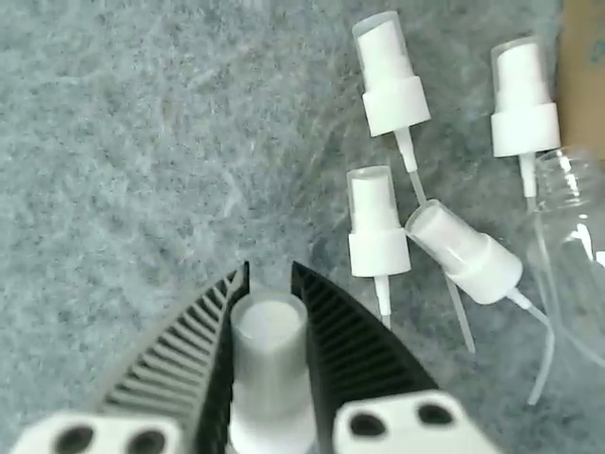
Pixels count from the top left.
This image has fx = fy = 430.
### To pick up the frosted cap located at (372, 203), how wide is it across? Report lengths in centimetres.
1.7 cm

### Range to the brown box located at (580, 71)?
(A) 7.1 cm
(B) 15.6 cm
B

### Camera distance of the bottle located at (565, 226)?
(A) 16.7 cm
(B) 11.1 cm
A

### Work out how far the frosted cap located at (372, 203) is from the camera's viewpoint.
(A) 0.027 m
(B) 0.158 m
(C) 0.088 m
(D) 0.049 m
B

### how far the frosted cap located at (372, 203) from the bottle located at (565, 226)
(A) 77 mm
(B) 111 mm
A

